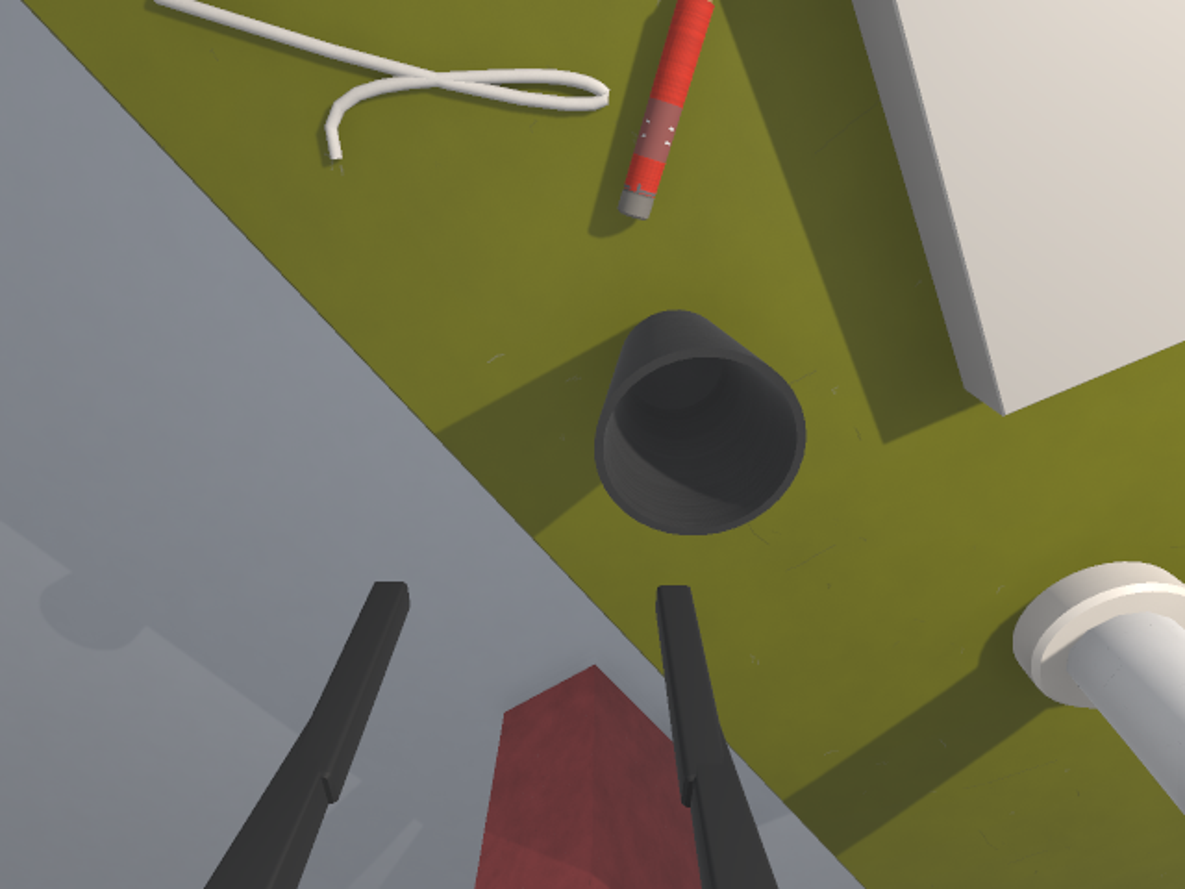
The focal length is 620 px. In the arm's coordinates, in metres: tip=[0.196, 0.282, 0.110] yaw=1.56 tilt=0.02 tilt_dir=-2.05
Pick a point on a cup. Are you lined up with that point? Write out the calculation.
Cup: pixel (695, 428)
Spot straight below the gripper: (571, 340)
Gap right in the image ~ 0.055 m
Gap up in the image ~ -0.031 m
Image right, in the arm's axes = (cos(yaw), sin(yaw)) = (cos(1.56), sin(1.56)) = (0.011, 1.000)
Image up, in the arm's axes = (-sin(yaw), cos(yaw)) = (-1.000, 0.011)
Move = gap right * image right + gap up * image up = 0.055 * (0.011, 1.000) + (-0.031) * (-1.000, 0.011) = (0.032, 0.055) m
Goal = tip + move = (0.196, 0.282) + (0.032, 0.055) = (0.228, 0.337) m
Length of the move = sqrt(0.032**2 + 0.055**2) = 0.064 m
Lined up (within 0.02 m)? 0.064 >= 0.02, so no
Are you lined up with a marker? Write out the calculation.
Marker: pixel (665, 106)
Spot straight below the gripper: (571, 340)
Gap right in the image ~ 0.034 m
Gap up in the image ~ 0.091 m
Image right, in the arm's axes = (cos(yaw), sin(yaw)) = (cos(1.56), sin(1.56)) = (0.011, 1.000)
Image up, in the arm's axes = (-sin(yaw), cos(yaw)) = (-1.000, 0.011)
Move = gap right * image right + gap up * image up = 0.034 * (0.011, 1.000) + 0.091 * (-1.000, 0.011) = (-0.091, 0.035) m
Goal = tip + move = (0.196, 0.282) + (-0.091, 0.035) = (0.105, 0.317) m
Length of the move = sqrt((-0.091)**2 + 0.035**2) = 0.097 m
Lined up (within 0.02 m)? 0.097 >= 0.02, so no
